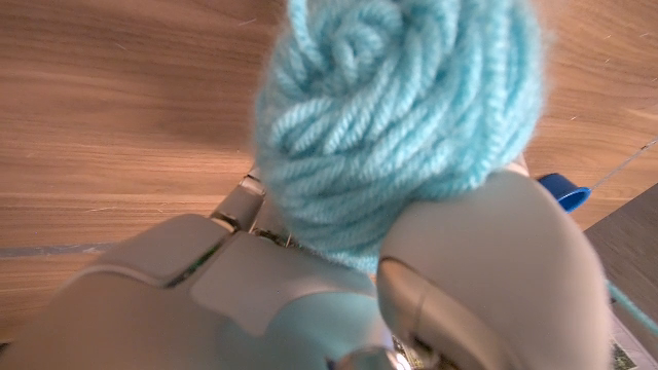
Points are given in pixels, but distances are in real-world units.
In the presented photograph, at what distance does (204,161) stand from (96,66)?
0.327ft

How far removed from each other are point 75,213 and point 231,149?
7.36 inches

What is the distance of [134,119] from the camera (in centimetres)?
20.0

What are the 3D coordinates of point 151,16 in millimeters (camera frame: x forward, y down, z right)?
(158, -113, -126)

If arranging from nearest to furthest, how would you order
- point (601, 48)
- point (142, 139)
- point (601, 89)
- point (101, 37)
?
point (101, 37) → point (142, 139) → point (601, 48) → point (601, 89)

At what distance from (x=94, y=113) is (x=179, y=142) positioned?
2.40 inches

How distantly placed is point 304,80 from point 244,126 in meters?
0.177

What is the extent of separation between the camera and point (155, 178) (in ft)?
0.796

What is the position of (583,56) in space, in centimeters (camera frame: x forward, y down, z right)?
(25.5, -14.2, 27.9)

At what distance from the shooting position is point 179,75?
7.28 inches

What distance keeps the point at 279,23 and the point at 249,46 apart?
0.095 feet

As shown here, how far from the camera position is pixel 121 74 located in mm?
176

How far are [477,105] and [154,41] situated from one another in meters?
0.216

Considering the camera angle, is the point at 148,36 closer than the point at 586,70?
Yes

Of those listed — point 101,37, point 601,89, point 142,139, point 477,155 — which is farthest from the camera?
point 601,89

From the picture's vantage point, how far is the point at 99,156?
0.703 ft

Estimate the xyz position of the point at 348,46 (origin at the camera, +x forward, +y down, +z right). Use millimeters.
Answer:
(64, -38, 4)

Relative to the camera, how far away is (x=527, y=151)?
1.146ft

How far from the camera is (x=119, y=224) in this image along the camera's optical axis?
10.77 inches

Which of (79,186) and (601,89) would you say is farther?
(601,89)

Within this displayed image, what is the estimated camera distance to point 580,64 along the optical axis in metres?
0.262

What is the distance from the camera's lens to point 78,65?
0.167m
